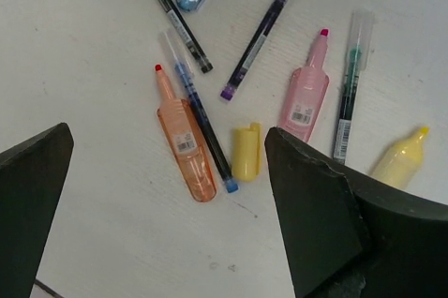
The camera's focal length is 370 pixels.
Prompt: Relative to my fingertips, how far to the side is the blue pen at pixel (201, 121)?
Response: Maybe 0.8 inches to the right.

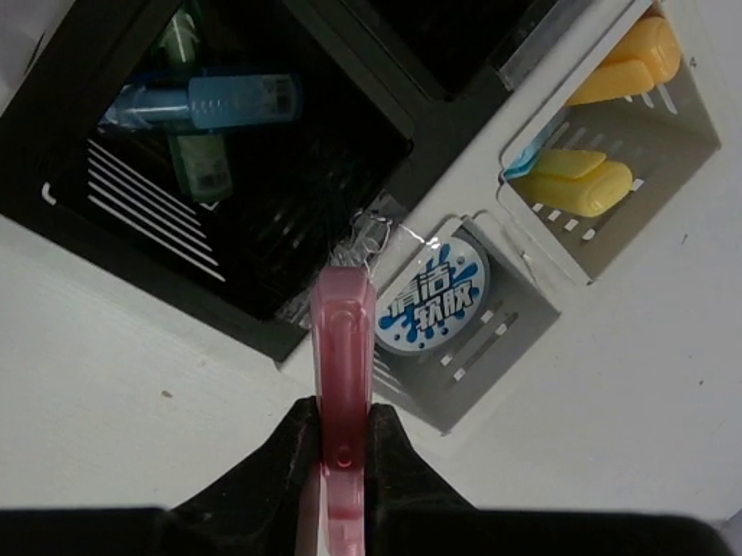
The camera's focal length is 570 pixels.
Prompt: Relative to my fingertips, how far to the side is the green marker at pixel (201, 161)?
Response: Maybe 2.6 inches to the left.

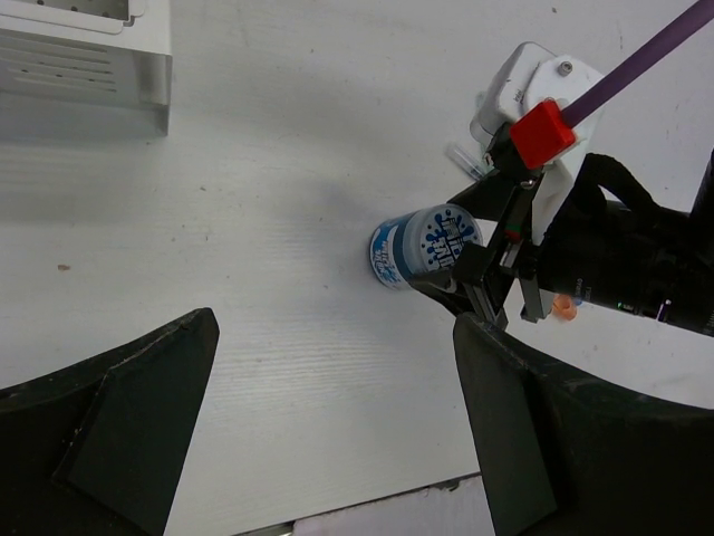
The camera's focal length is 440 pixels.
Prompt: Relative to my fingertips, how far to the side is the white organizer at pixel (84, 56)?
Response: Maybe 4.7 inches to the left.

